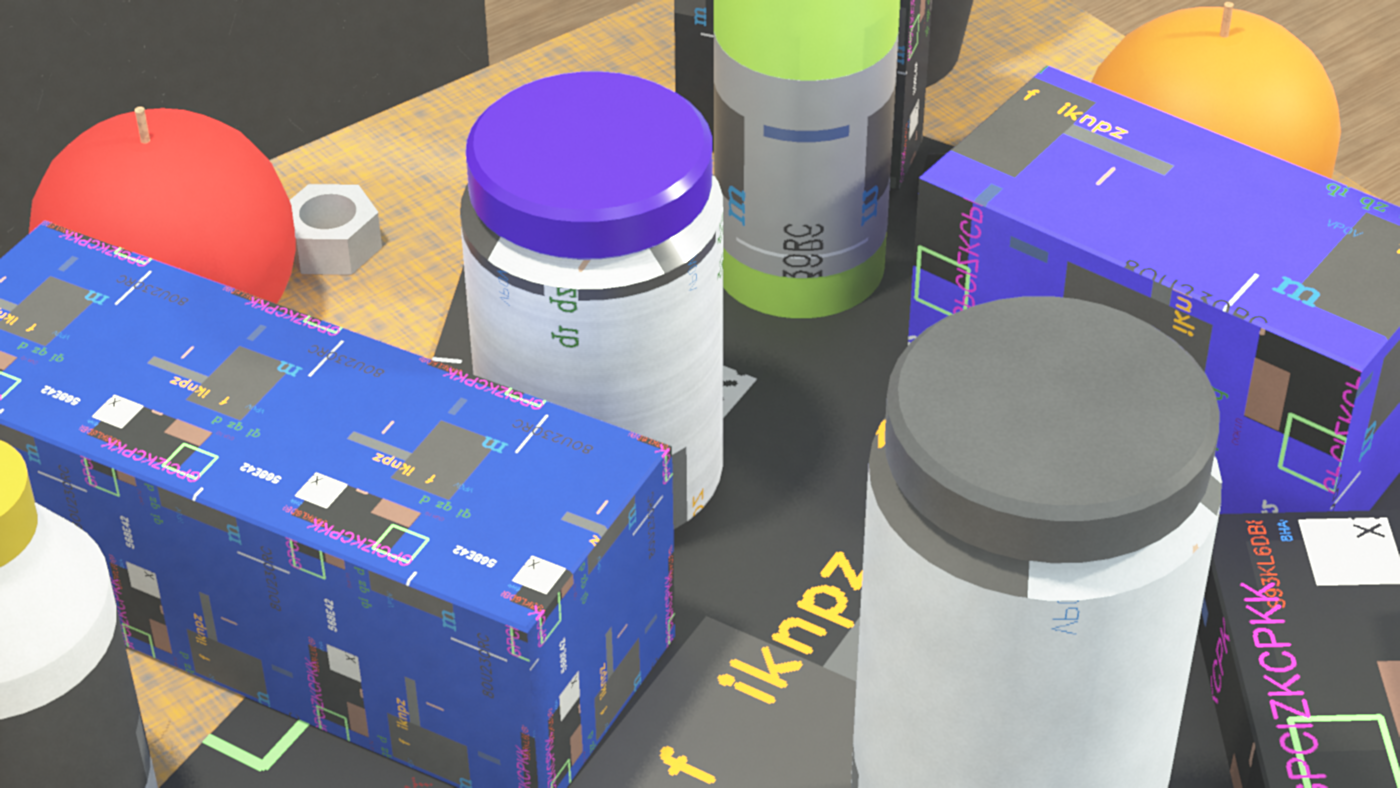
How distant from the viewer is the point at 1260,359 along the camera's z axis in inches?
24.66

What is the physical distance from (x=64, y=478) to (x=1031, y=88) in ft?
0.90

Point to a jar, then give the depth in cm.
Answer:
(602,261), 60.1 cm

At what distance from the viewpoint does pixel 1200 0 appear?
1973 millimetres

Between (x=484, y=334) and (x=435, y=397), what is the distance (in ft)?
0.09

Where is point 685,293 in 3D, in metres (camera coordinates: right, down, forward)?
(-0.003, -0.024, 0.614)

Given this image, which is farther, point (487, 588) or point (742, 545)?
point (742, 545)

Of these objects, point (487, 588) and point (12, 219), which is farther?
point (12, 219)

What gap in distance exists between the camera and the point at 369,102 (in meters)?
1.22

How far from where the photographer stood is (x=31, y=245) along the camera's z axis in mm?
654

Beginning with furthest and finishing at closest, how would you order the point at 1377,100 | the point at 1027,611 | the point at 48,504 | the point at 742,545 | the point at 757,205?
the point at 1377,100
the point at 757,205
the point at 742,545
the point at 48,504
the point at 1027,611

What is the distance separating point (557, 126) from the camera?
2.015ft

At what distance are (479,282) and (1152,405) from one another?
0.20 metres

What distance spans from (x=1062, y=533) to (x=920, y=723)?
6.4 centimetres

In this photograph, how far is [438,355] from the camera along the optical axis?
72.2 cm

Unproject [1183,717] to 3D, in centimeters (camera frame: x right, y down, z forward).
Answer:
(11.8, 7.9, 62.4)

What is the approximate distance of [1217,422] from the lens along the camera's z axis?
0.48 m

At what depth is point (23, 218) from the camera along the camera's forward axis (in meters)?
1.13
